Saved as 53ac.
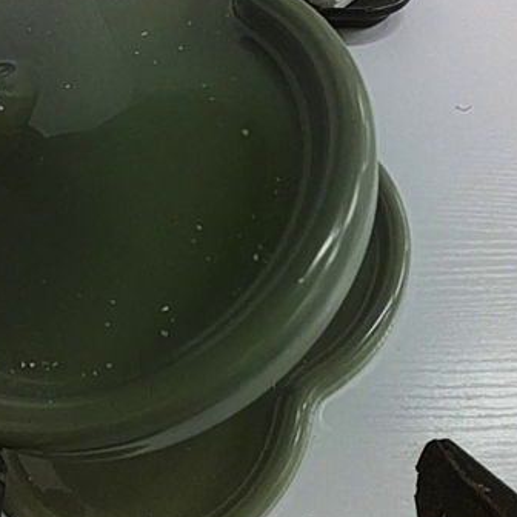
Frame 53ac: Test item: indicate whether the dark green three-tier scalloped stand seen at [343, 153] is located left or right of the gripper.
right
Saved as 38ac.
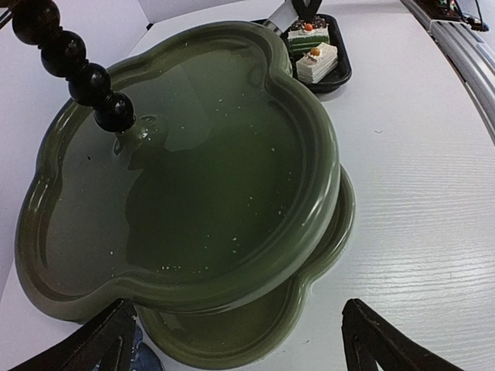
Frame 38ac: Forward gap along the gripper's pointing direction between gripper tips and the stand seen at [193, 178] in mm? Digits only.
60
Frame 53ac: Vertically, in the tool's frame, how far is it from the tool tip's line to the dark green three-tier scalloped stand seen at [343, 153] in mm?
up 51
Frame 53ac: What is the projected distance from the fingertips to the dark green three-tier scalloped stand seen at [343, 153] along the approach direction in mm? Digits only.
40
